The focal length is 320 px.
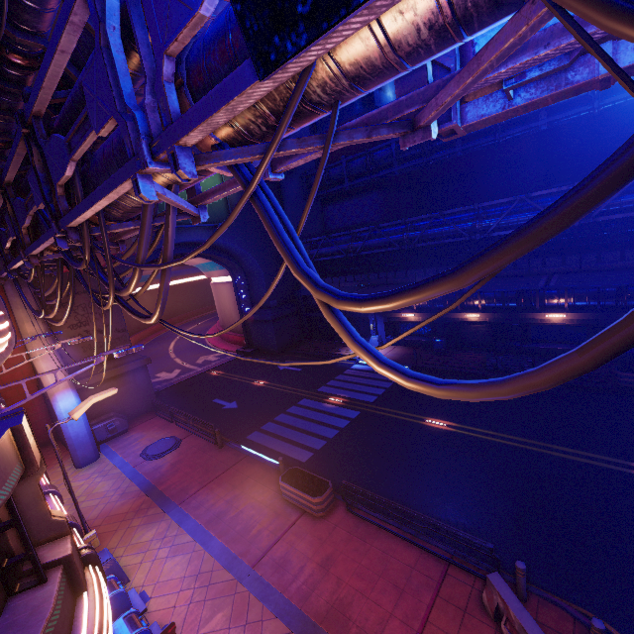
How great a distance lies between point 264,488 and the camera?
1345 cm

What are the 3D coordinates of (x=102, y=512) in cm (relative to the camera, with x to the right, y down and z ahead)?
(-924, 843, 1366)

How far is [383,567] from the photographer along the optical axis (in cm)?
941

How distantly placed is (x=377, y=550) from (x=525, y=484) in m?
6.14

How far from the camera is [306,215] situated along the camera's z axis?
158 inches

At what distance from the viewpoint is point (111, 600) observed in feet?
28.5

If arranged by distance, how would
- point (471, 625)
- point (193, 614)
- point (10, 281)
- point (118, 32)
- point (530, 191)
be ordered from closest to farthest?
point (118, 32) < point (471, 625) < point (193, 614) < point (10, 281) < point (530, 191)

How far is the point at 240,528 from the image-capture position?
11.6 metres

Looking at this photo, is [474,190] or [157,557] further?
[474,190]

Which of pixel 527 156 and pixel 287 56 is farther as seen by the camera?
pixel 527 156

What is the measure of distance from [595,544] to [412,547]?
522cm

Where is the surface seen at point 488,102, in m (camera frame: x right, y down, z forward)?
(2.01, -2.51, 3.71)

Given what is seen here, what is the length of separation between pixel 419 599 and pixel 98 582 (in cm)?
772

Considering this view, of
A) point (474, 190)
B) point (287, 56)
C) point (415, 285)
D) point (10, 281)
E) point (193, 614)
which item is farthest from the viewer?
point (474, 190)

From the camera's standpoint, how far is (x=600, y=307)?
19.8 meters

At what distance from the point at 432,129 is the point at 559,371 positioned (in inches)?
111

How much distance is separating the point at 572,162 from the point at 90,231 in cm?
4370

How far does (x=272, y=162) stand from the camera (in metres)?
5.13

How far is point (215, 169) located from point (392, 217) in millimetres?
28735

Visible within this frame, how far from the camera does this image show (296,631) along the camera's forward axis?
8148 mm

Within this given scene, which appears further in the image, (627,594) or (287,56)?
(627,594)

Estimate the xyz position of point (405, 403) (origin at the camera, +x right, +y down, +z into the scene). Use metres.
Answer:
(5.25, 5.13, 18.77)

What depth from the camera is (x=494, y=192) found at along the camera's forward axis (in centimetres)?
3017
